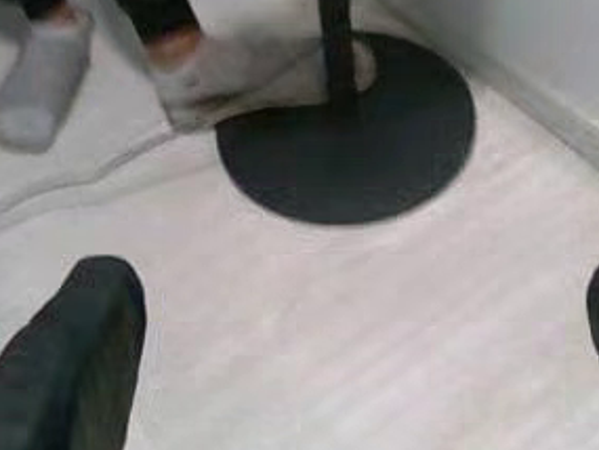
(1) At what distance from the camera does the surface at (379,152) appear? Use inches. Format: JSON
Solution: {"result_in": 40.1}
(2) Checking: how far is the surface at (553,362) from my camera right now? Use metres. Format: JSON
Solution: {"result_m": 0.864}
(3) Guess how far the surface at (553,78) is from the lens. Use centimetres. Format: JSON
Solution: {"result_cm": 96.9}
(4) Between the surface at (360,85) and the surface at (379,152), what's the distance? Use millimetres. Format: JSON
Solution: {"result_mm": 105}
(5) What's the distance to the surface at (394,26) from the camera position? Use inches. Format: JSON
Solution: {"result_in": 45.8}
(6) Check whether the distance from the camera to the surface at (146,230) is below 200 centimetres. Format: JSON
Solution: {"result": true}
